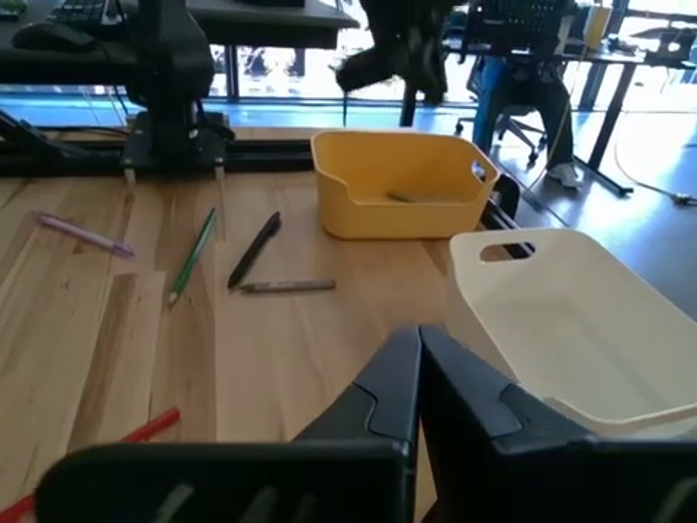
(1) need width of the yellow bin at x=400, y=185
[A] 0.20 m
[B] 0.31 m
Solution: A
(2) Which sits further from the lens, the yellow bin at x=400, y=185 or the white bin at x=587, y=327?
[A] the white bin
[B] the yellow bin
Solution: B
